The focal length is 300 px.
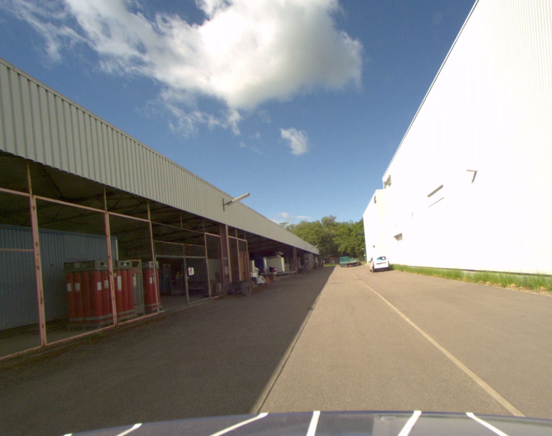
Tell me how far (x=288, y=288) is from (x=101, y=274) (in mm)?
12004

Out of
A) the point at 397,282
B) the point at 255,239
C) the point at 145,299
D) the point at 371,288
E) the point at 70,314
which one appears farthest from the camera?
the point at 255,239

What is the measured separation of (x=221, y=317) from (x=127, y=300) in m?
2.83

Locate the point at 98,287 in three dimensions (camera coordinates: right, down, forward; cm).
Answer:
(-472, 193, 865)

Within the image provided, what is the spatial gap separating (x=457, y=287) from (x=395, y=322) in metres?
6.90

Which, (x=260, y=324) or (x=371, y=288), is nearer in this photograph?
(x=260, y=324)

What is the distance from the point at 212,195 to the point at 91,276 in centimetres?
776

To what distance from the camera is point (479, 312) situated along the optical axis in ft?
23.0

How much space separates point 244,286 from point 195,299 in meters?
2.70

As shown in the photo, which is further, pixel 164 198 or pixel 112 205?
pixel 112 205

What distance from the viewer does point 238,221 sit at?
18962 millimetres

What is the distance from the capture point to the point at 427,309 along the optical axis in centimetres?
840

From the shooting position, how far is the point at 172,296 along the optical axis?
18.5 m

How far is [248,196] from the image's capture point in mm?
16563

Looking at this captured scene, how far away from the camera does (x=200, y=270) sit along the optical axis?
18.1m

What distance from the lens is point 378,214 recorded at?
5752 centimetres

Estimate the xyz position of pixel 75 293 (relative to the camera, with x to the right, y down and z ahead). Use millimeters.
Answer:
(-5262, 2070, 8562)

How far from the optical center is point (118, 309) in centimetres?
912

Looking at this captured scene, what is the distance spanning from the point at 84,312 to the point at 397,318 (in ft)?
27.7

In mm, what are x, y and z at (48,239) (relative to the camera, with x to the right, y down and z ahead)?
(-6312, 696, 9398)

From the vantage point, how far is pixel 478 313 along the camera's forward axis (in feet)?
22.6

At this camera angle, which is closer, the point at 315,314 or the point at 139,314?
the point at 315,314

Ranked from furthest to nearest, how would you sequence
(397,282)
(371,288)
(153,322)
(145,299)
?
(397,282) → (371,288) → (145,299) → (153,322)
